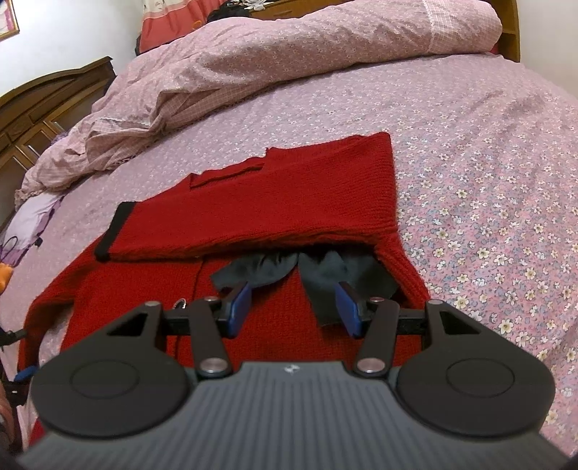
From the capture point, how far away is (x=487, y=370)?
0.04 metres

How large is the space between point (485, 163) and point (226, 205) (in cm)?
30.1

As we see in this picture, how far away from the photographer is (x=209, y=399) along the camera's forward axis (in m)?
0.04

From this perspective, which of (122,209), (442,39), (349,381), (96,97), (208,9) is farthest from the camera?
(208,9)

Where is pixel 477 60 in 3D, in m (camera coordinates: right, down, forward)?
(0.478, -0.425, 0.478)

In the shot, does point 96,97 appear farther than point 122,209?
Yes

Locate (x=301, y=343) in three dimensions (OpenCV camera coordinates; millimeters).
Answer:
(6, 86, 179)

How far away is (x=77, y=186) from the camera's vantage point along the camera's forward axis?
2.349 feet

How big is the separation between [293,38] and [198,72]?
0.25 m

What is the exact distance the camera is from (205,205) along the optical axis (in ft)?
1.04

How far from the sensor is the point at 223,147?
1.550 feet

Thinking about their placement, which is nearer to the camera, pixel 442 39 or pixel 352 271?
pixel 352 271

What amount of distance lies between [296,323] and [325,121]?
34.1 cm

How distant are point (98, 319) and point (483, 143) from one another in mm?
515

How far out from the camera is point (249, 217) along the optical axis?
0.27 metres

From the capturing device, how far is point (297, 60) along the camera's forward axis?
56.4cm

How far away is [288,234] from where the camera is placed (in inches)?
8.99

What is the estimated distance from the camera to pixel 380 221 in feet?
0.69

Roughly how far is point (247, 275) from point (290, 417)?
0.20m

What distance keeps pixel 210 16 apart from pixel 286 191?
2.46 metres

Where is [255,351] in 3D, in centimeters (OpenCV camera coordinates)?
(-2.8, 9.6, 18.4)

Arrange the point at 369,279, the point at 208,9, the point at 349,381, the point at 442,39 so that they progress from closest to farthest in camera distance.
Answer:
the point at 349,381, the point at 369,279, the point at 442,39, the point at 208,9

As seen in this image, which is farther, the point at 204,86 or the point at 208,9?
the point at 208,9
